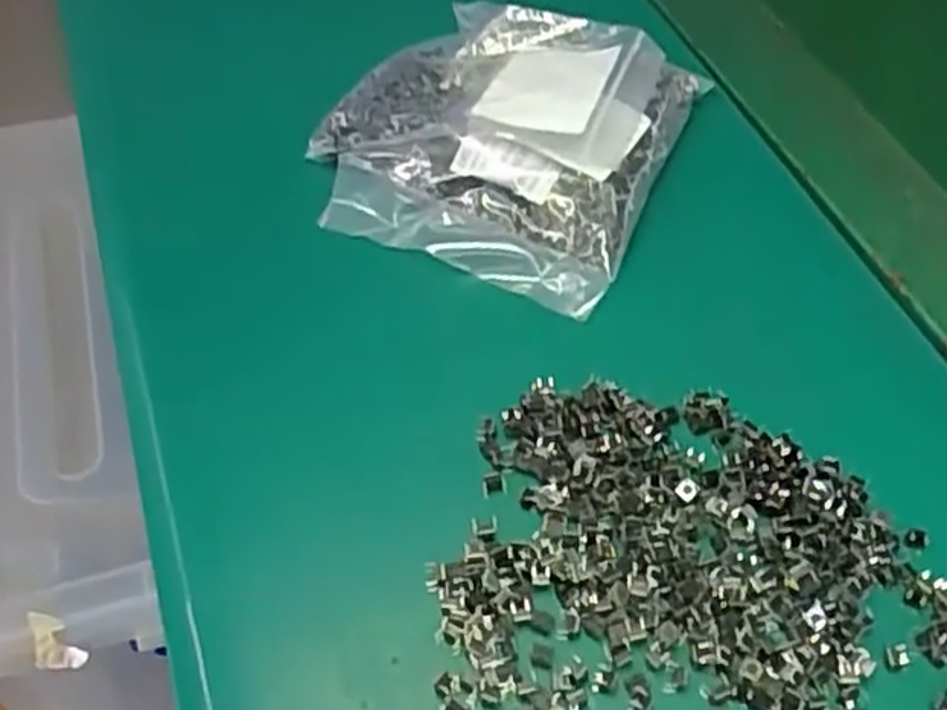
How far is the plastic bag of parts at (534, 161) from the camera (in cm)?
42.4
